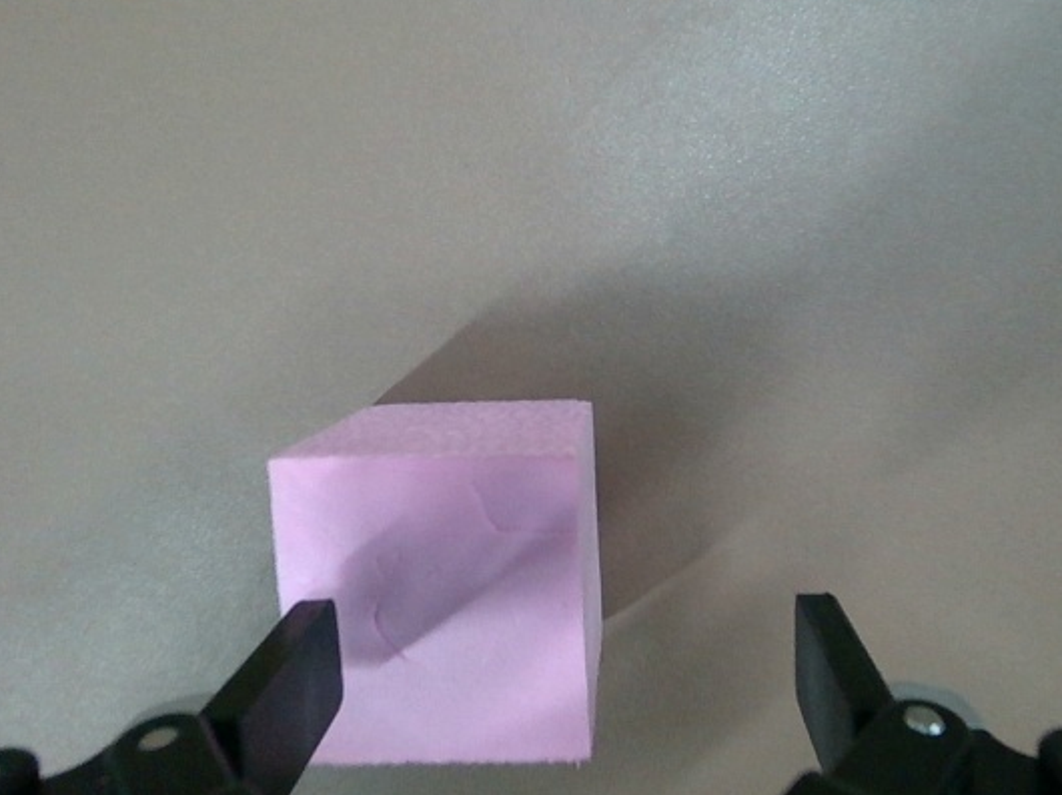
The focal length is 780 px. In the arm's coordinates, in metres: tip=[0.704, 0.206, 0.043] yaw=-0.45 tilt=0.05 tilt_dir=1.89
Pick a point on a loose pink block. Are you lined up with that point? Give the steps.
Loose pink block: pixel (441, 593)
Going straight down, the gripper lands at: (569, 607)
Offset right in the image ≈ -0.025 m
Offset up in the image ≈ 0.007 m
Image right, in the arm's axes = (cos(yaw), sin(yaw)) = (cos(-0.45), sin(-0.45)) = (0.900, -0.435)
Image up, in the arm's axes = (-sin(yaw), cos(yaw)) = (0.435, 0.900)
Move = offset right * image right + offset up * image up = -0.025 * (0.900, -0.435) + 0.007 * (0.435, 0.900) = (-0.019, 0.017) m
New position = tip + move = (0.704, 0.206) + (-0.019, 0.017) = (0.685, 0.223) m
Distance to move = sqrt((-0.019)^2 + 0.017^2) = 0.025 m
Lined up (within 0.02 m)? 0.025 >= 0.02, so no
